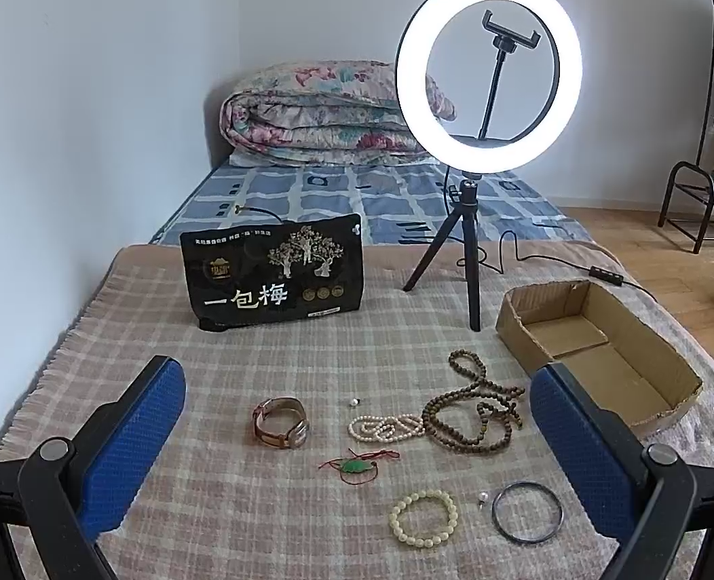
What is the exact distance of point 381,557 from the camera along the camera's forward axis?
29.6 centimetres

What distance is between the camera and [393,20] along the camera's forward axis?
1.46m

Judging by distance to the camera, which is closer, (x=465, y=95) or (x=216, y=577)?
(x=216, y=577)

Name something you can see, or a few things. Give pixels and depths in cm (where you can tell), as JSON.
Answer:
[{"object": "brown-strap watch", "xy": [281, 423], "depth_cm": 42.0}, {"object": "black snack bag", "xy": [274, 274], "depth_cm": 53.8}, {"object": "black tripod", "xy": [470, 239], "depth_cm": 55.6}, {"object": "folded quilt", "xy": [325, 108], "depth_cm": 119.5}, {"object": "plaid blanket", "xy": [243, 549], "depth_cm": 29.6}, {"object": "cream bead bracelet", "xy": [423, 519]}]

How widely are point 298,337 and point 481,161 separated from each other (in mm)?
328

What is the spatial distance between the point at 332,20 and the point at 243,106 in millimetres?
666

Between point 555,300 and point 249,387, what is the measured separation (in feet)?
1.41

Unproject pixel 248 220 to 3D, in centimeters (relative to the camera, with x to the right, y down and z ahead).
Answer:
(-24.3, -15.2, 90.1)

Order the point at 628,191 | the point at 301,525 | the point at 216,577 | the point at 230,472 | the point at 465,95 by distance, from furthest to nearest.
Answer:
the point at 628,191
the point at 465,95
the point at 230,472
the point at 301,525
the point at 216,577

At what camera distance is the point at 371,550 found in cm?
30.3

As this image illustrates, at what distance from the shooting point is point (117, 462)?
74mm

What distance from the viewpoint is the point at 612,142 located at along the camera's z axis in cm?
176.1

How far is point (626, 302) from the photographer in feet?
2.00

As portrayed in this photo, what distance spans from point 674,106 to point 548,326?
2.08 m

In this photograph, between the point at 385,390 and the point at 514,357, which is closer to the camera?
the point at 385,390

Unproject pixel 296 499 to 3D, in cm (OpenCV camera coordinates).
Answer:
(-5.3, 19.1, 34.3)

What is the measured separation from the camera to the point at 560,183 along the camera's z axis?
1.89 m

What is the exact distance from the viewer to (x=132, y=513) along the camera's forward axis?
30.3cm
